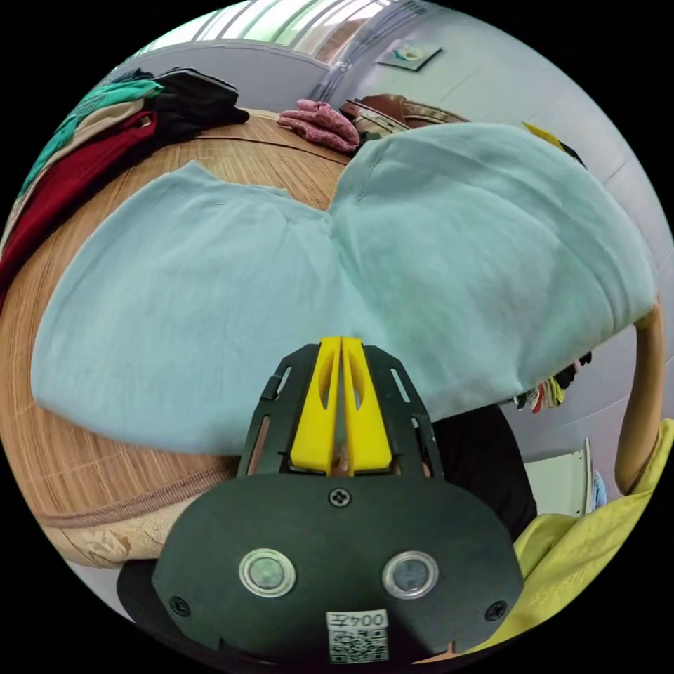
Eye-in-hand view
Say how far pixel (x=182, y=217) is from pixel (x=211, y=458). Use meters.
0.268
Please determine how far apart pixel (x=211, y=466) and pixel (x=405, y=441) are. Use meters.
0.141
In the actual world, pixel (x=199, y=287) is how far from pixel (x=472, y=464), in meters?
0.422
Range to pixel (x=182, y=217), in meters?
0.170
